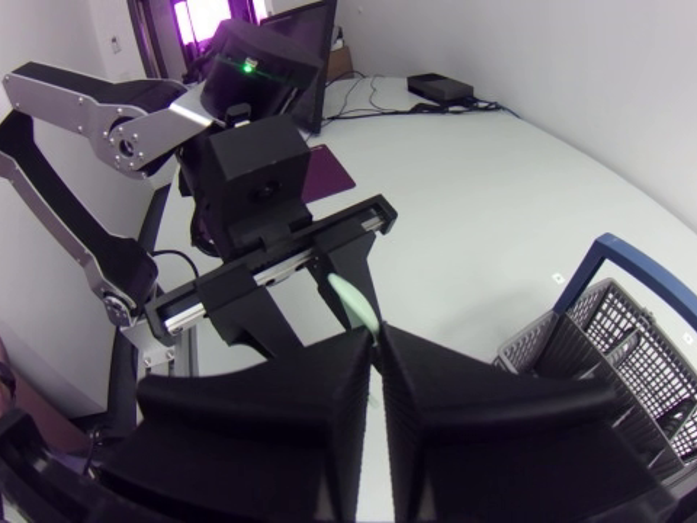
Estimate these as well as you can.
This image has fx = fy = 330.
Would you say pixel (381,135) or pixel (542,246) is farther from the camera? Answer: Pixel (381,135), by depth.
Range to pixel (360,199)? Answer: That's 0.608 m.
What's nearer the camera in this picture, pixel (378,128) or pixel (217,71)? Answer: Closer: pixel (217,71)
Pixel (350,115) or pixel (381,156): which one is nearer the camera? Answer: Pixel (381,156) is closer to the camera.
